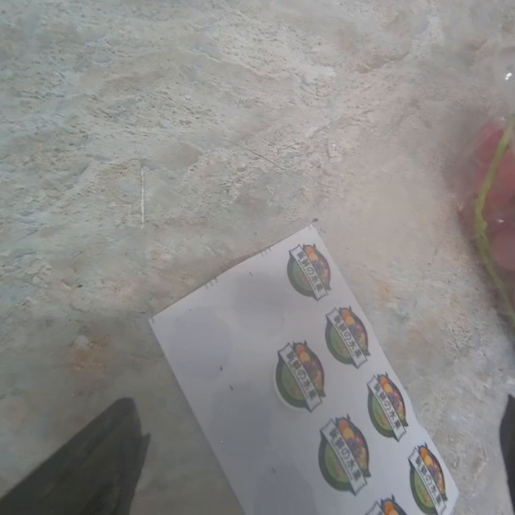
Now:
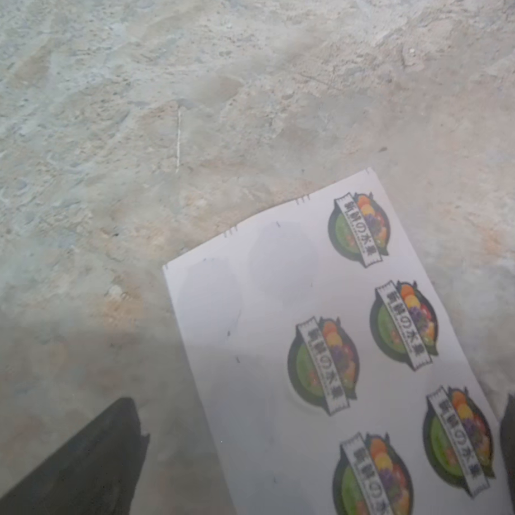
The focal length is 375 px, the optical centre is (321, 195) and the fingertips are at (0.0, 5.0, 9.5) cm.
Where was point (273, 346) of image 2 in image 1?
[261, 371]
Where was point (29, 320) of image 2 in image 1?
out of view
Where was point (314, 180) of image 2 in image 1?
[265, 241]
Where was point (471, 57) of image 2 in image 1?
[372, 157]
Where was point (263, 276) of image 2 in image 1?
[246, 317]
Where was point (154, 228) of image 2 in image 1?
[121, 280]
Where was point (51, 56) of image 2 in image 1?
out of view
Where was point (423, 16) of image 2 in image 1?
[341, 120]
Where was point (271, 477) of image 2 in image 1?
[271, 469]
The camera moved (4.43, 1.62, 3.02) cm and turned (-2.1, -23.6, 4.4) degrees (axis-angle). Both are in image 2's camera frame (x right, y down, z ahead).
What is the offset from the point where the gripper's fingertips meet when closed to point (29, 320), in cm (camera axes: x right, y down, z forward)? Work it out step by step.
In image 1: out of view, so can't triangulate
Estimated depth ~ 11.6 cm
Right of the camera ~ -9.0 cm
Down from the camera ~ 3.6 cm
From the fingertips = (right, down, depth) - fingertips = (-9.0, 3.6, 11.6) - (0.0, 5.0, 9.5) = (-9.0, -1.4, 2.1) cm
Would the fingertips close on that exact spot? no
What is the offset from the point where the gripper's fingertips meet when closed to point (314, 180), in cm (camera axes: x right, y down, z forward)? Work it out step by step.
In image 1: (265, 241)
Lens distortion: small
Corrected for the turn = (265, 241) rotated by (2.1, 23.6, -4.4) degrees = (425, 226)
Parallax in x = 425 - 314 = 111 px
Pixels from centre = 425 - 321 = 104 px
Depth = (focal length * move right - pixels from centre * move ahead) / parallax = (375 * 4.43 - 104 * 3.02) / 111 = (1661.25 - 314.08) / 111 = 1347.17 / 111 = 12.1 cm
Right of the camera = (x - centre x) * depth / focal length = (314 - 321) * 12.1 / 375 = -0.2 cm
Down from the camera = (y - centre y) * depth / focal length = (180 - 195) * 12.1 / 375 = -0.5 cm
From the fingertips = (right, down, depth) - fingertips = (-0.2, -0.5, 12.1) - (0.0, 5.0, 9.5) = (-0.2, -5.5, 2.6) cm
Would the fingertips close on that exact spot? no
